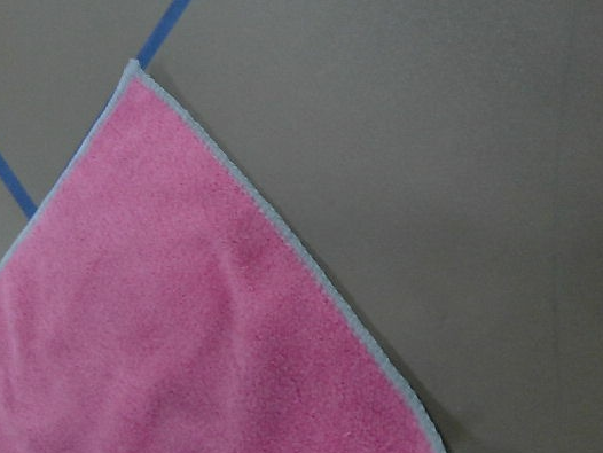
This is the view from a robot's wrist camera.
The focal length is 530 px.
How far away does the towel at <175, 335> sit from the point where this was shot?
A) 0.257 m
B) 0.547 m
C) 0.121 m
A

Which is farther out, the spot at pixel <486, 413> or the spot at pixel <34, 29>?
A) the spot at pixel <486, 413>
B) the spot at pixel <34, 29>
B

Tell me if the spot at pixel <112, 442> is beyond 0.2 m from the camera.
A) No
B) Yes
B

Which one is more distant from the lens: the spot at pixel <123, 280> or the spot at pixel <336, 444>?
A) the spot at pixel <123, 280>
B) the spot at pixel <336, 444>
A

